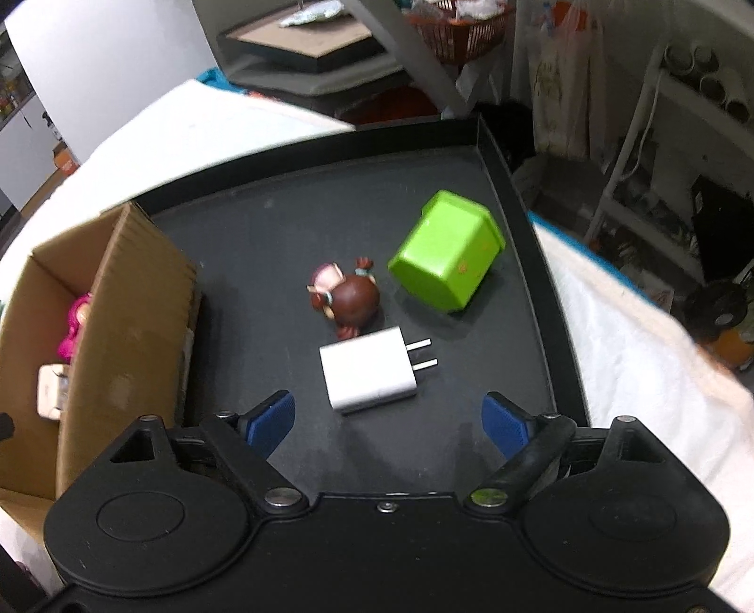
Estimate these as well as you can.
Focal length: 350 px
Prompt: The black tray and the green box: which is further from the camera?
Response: black tray

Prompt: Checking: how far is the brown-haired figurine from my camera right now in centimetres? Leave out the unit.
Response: 18.7

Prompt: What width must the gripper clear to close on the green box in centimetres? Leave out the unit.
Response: 4.6

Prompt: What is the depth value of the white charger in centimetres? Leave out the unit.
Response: 17.1

